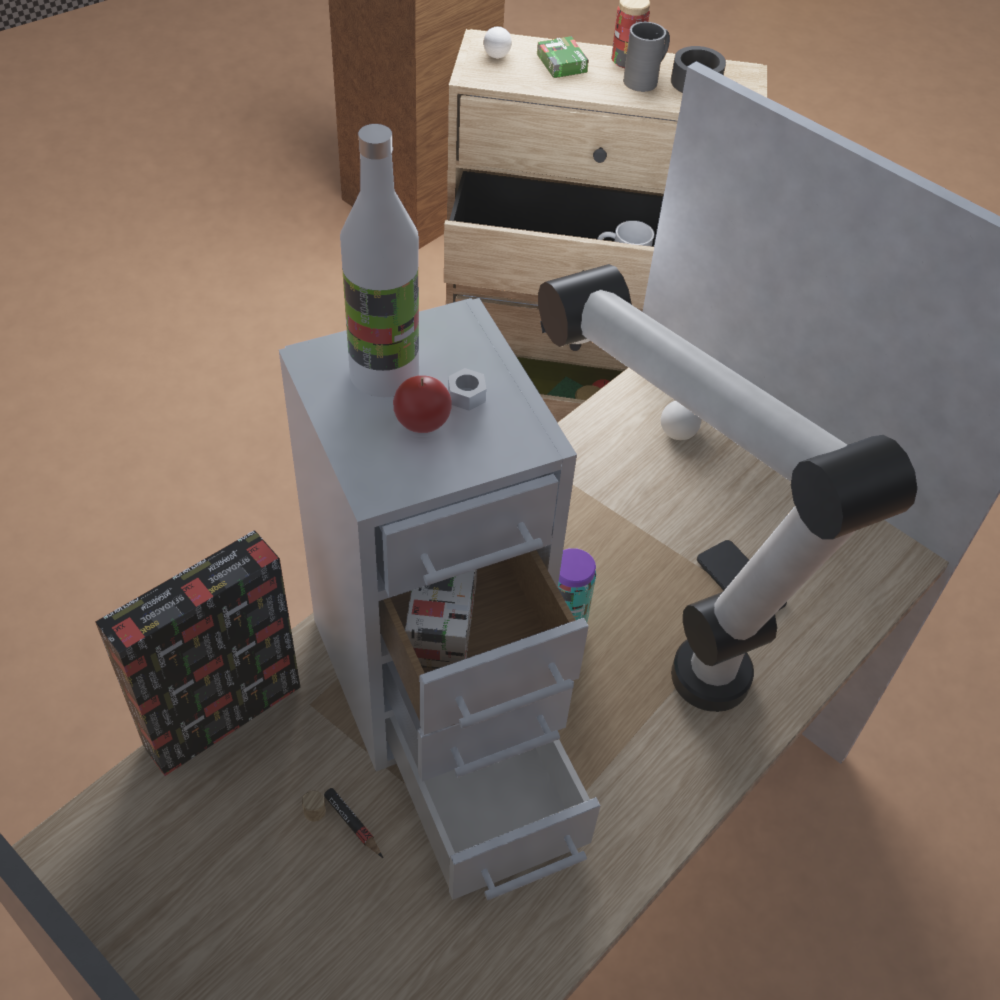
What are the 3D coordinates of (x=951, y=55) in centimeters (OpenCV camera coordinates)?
(153.9, -151.6, 409.1)

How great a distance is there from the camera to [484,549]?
1.289 metres

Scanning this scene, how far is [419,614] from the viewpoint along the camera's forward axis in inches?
52.58

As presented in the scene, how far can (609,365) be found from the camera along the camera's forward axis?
9.139 feet

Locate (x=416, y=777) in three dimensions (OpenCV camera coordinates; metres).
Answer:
(-0.103, 0.342, 1.479)

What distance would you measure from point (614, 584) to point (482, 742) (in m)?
0.464

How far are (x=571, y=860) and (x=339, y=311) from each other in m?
1.993

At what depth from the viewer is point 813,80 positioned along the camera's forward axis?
3.951 m

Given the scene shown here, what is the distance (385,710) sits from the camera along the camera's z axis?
4.891 ft

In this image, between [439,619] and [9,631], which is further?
[9,631]

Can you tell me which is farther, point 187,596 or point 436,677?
point 187,596

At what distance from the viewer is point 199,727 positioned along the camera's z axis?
1559 millimetres

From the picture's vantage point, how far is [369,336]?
1222mm

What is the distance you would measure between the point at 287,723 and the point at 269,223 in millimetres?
2058

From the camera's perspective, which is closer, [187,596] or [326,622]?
[187,596]

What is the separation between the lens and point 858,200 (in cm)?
161.2

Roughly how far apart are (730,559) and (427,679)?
74.0 centimetres

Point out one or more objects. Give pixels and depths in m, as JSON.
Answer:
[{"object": "bottle", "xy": [380, 275], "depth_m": 1.159}, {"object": "nut", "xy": [467, 381], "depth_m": 1.297}]
